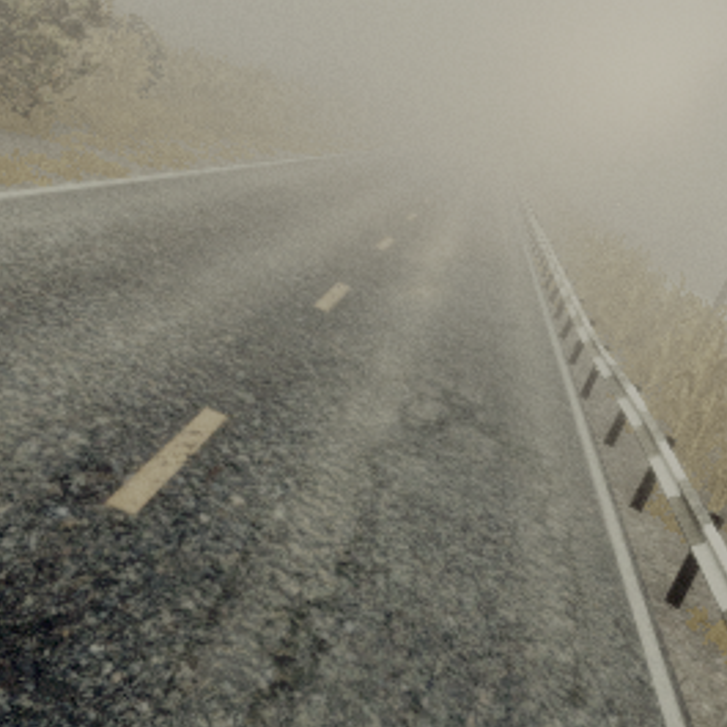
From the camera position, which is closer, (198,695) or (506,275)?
(198,695)

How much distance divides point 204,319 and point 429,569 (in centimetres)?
397

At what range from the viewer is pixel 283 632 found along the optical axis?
4907mm

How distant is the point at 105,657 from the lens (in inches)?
170

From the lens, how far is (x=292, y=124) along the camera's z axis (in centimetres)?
3417

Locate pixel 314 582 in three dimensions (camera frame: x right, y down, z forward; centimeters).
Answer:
(-23, 126, 543)

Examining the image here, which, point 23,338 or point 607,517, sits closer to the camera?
point 23,338

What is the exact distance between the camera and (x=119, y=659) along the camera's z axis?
433 centimetres

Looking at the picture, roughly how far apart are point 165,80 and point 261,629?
77.8 feet

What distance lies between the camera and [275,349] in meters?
8.98

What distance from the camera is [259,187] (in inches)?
704

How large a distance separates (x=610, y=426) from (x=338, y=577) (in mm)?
7719

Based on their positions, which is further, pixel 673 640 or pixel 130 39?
pixel 130 39

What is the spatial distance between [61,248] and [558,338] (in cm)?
949

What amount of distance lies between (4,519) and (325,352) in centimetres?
482

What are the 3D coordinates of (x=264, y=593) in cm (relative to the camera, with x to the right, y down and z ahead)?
(-48, 124, 516)

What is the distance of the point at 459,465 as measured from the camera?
8092mm

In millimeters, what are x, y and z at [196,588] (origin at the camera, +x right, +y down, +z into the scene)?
(-803, 1149, 4995)

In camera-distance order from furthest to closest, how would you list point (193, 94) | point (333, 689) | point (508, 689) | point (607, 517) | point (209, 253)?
point (193, 94)
point (209, 253)
point (607, 517)
point (508, 689)
point (333, 689)

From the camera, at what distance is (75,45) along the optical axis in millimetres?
15456

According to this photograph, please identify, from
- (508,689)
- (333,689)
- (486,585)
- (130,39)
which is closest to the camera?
(333,689)

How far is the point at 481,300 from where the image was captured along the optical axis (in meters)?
16.2
